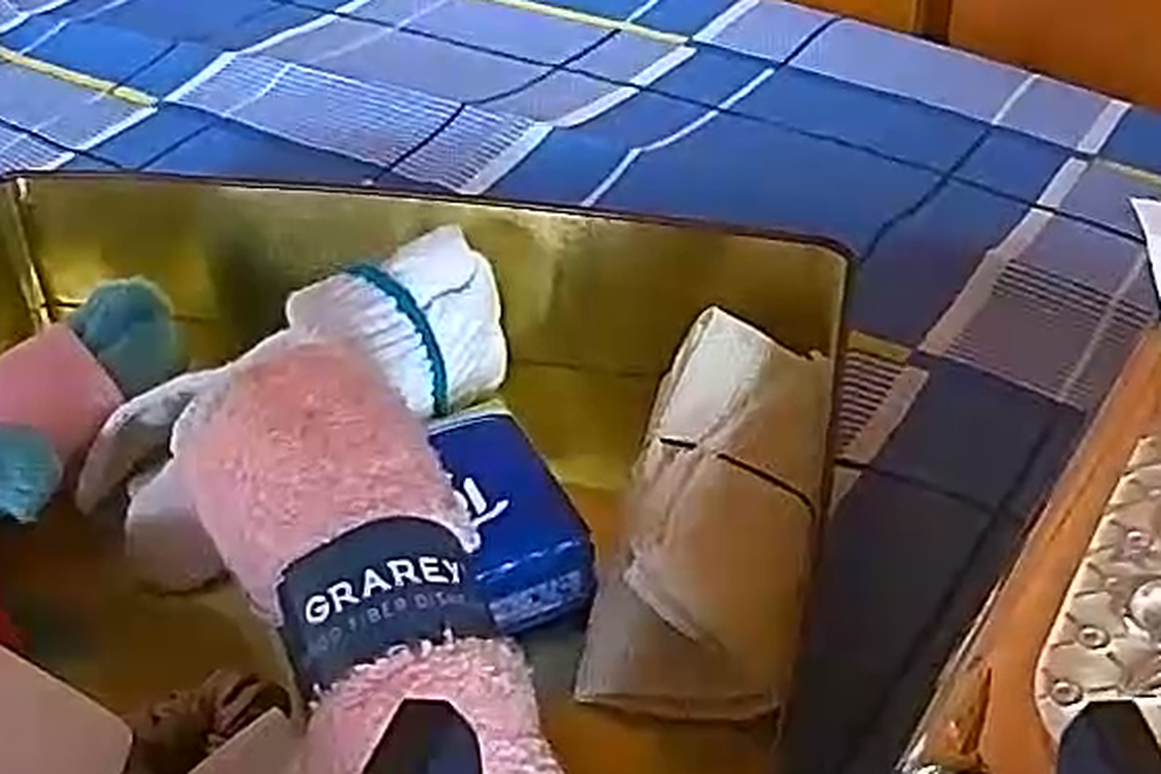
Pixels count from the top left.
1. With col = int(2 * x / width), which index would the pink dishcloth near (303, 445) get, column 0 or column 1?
Column 0
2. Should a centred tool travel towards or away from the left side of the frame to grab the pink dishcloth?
Towards
